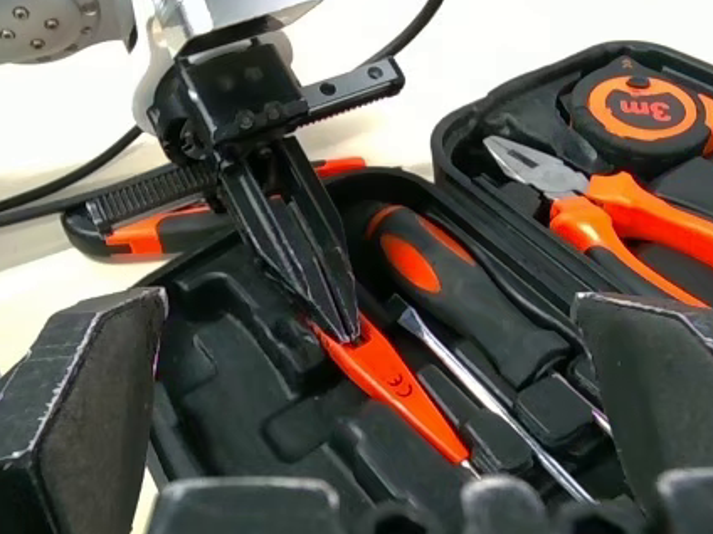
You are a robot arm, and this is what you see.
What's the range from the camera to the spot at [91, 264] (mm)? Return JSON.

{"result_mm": 282}

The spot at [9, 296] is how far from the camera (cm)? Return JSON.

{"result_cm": 27.3}

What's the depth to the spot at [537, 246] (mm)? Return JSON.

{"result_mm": 242}

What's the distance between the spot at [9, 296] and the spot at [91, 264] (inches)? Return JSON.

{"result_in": 1.4}

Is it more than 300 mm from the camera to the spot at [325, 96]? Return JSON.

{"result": false}

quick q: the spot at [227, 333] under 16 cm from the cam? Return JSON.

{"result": false}

